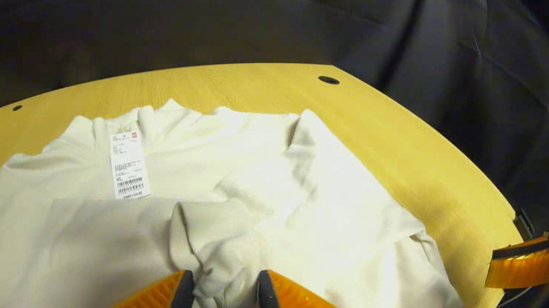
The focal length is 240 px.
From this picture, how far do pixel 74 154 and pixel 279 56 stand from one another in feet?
1.837

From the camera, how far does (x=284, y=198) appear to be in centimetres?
20.0

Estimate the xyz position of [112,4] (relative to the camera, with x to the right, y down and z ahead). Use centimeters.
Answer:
(-27.9, -33.6, 28.7)

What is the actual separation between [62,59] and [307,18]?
1.943 ft

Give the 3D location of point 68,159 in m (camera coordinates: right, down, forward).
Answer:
(-0.235, 0.003, 0.201)

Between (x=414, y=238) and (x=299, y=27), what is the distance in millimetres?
584

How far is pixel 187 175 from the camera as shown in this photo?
0.222 metres

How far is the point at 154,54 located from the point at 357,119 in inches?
17.66

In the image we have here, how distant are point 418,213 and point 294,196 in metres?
0.160

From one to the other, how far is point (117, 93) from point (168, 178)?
0.972 feet

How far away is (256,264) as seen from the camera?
0.133 meters

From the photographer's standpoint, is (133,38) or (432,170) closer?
(432,170)

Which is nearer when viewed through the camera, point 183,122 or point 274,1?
point 183,122

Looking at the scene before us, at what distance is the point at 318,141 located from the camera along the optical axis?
0.913 ft

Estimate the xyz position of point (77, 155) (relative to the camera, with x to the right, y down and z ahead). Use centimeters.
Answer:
(-22.7, -0.3, 21.0)

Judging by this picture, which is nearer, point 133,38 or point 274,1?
point 133,38

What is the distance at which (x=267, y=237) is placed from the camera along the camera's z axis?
163 millimetres

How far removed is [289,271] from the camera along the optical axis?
141 millimetres

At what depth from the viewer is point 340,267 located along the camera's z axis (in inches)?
6.41

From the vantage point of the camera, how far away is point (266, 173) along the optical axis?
0.760ft

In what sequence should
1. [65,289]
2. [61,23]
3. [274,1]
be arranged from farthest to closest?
[274,1]
[61,23]
[65,289]

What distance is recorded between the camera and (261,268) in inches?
5.48

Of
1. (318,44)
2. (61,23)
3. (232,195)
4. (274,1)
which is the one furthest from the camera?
(318,44)
